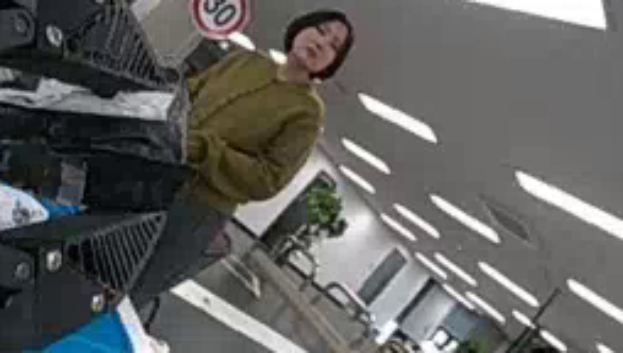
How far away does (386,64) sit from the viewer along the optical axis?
4870 millimetres

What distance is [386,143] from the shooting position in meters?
6.532

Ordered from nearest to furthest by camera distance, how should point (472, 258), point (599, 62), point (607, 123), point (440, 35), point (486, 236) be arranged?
point (599, 62), point (607, 123), point (440, 35), point (486, 236), point (472, 258)

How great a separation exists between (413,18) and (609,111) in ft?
5.065

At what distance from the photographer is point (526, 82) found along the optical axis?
3.495 metres

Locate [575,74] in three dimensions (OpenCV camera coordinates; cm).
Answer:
(157.2, -60.6, 306.4)

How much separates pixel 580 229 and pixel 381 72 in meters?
2.309

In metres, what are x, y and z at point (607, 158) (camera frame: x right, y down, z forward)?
(2.007, -0.124, 3.511)

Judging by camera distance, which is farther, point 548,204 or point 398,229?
point 398,229

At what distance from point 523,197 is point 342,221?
3.903 m

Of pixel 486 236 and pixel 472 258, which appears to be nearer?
pixel 486 236

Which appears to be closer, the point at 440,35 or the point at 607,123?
the point at 607,123

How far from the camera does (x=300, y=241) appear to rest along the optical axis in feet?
27.378

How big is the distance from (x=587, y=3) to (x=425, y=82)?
7.265 feet

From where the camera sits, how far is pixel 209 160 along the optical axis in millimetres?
1715

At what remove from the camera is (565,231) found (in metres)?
4.967

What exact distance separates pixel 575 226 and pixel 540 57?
2176mm

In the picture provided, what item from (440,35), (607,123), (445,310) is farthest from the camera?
(445,310)

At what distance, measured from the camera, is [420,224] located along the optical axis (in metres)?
7.993

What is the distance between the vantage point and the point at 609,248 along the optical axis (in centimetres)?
455.9

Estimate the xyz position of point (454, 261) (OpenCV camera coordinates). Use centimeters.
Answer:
(217.2, 127.1, 802.8)

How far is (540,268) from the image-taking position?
608.9 centimetres

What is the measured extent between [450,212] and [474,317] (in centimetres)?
252.3
